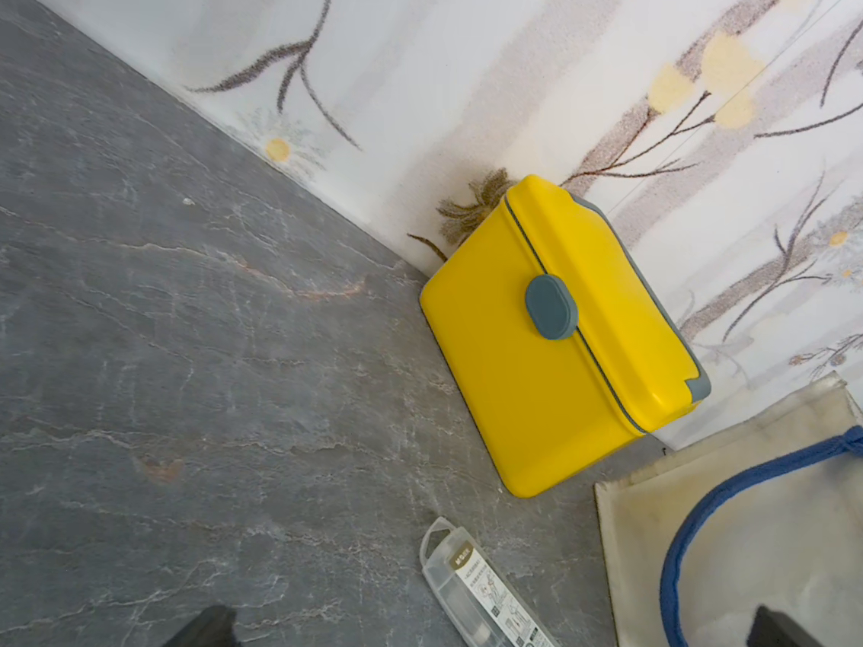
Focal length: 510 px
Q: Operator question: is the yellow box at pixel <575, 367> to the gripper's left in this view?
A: No.
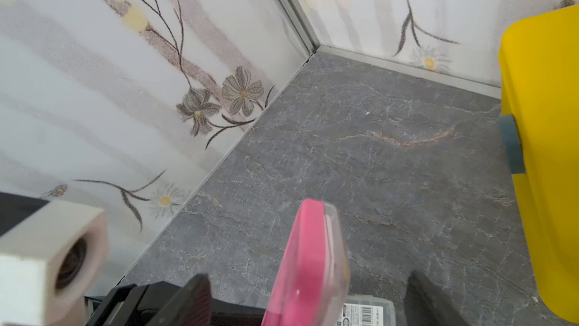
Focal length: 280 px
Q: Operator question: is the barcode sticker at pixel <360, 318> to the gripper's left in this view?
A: No.
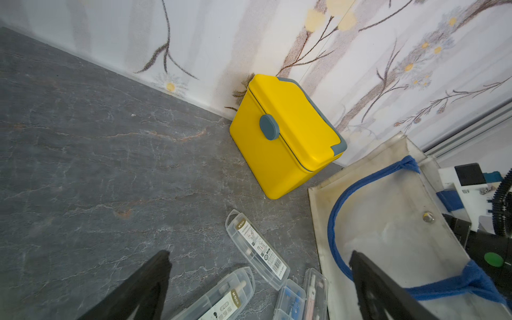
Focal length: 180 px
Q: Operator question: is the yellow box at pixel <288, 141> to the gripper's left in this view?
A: No.
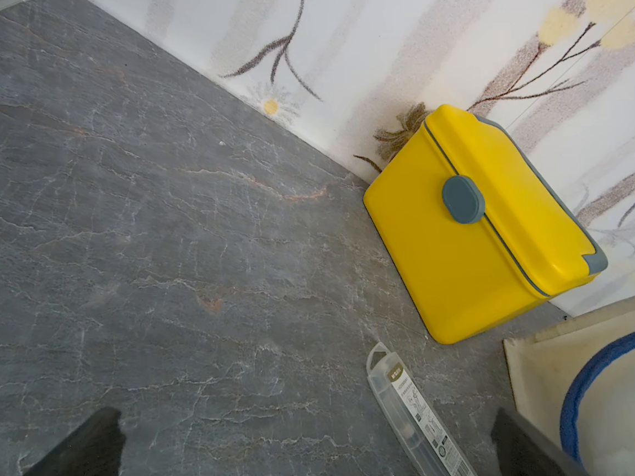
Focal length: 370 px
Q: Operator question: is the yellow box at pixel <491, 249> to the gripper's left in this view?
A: No.
